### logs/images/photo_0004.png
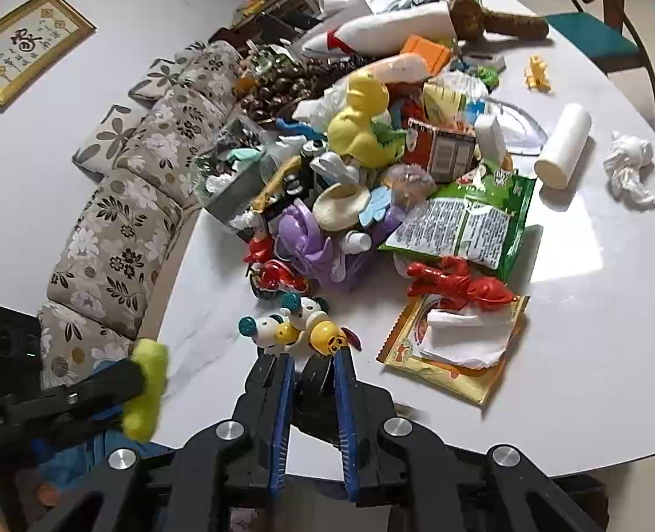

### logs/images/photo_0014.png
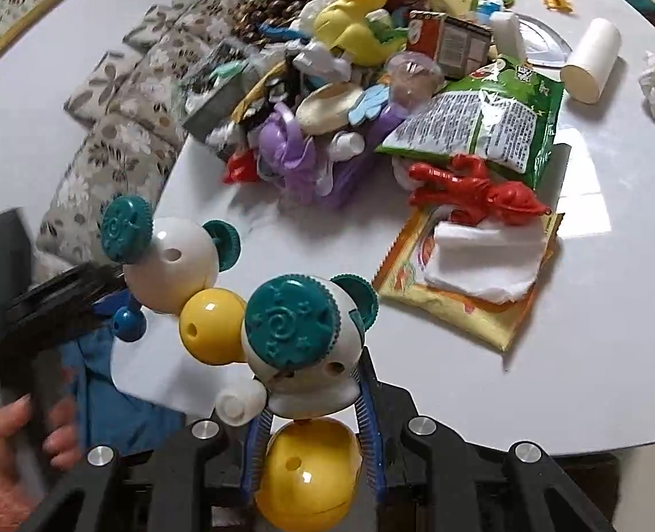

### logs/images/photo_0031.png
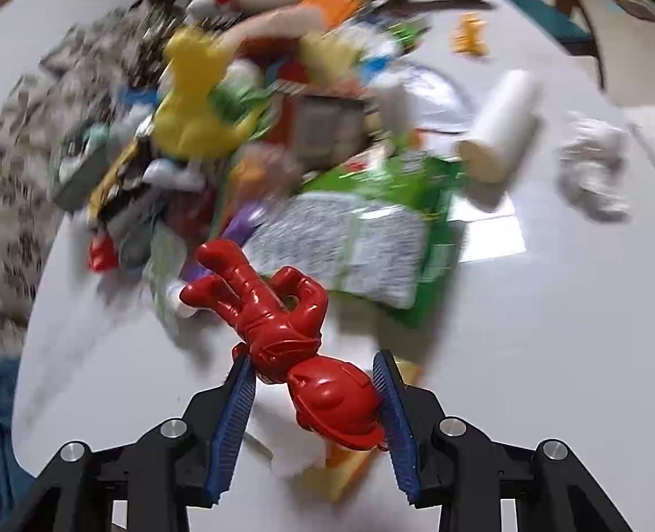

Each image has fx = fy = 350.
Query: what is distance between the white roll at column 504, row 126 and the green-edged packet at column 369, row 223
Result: 134 mm.
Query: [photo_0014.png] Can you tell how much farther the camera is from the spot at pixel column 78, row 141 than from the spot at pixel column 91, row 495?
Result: 1339 mm.
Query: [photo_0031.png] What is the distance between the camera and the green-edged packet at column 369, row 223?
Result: 174 mm.
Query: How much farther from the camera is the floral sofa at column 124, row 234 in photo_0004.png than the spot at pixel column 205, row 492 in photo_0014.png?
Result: 1380 mm.
